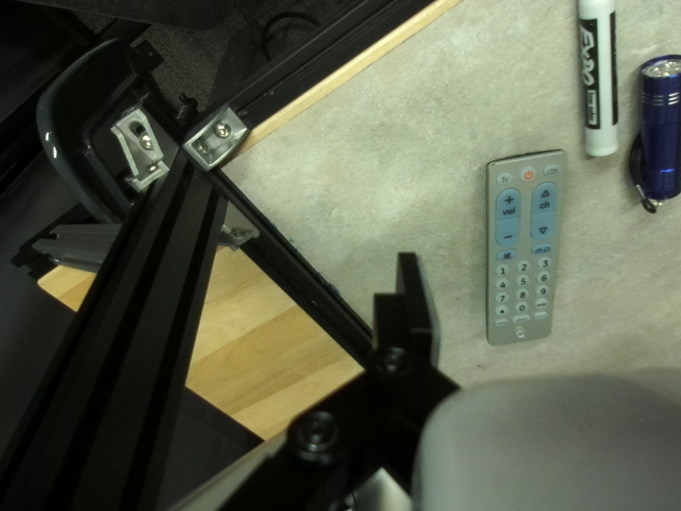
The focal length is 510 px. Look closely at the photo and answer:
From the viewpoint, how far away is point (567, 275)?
382 mm

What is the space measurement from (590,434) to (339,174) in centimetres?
25.9

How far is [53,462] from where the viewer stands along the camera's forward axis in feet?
0.442

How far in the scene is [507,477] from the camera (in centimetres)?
6.7

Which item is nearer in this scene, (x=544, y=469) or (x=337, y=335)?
(x=544, y=469)

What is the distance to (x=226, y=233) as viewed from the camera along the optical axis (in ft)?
0.998

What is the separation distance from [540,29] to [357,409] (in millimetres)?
253

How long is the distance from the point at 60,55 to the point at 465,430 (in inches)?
43.80

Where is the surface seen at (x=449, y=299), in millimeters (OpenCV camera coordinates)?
(84, 34, 387)

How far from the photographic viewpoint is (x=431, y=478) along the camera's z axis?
0.070 meters

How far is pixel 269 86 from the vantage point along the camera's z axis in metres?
0.286

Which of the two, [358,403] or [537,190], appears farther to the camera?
[537,190]

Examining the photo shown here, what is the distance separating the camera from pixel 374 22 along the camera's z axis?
0.268m

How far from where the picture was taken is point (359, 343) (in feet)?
1.253

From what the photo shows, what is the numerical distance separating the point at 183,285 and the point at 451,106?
182mm

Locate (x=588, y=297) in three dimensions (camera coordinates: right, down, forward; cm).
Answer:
(19.8, 3.4, 39.8)
